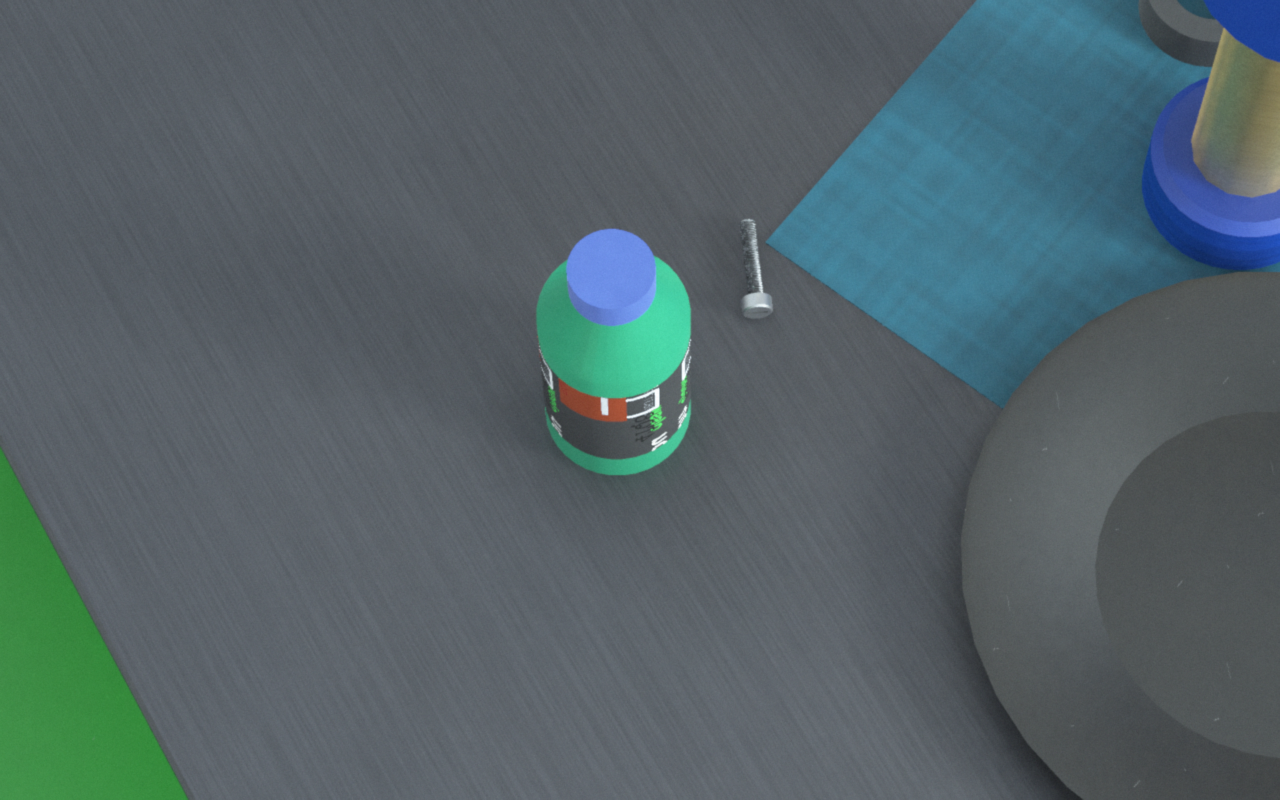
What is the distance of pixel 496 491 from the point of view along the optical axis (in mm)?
1195

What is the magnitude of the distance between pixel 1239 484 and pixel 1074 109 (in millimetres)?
165

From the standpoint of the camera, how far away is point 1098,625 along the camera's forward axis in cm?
116.4

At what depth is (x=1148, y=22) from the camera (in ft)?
4.139

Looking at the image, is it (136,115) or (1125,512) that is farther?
(136,115)

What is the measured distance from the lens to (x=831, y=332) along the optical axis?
1219mm

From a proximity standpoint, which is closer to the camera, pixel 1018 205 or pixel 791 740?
pixel 791 740

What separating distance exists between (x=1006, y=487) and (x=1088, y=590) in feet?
0.153

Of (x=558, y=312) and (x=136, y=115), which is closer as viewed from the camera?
(x=558, y=312)

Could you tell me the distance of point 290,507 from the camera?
1.193 m

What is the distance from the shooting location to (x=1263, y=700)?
1153 millimetres

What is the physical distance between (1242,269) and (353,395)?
33.3cm

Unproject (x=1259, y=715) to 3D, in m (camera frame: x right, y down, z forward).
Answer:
(0.217, 0.111, 1.151)

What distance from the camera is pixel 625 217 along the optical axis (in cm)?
124.0

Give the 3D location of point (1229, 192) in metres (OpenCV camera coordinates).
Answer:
(0.215, -0.076, 1.199)

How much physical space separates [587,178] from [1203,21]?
24.2cm

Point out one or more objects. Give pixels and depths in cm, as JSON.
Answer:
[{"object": "bottle", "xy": [615, 355], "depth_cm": 111.7}]

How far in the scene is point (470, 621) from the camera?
1174 millimetres
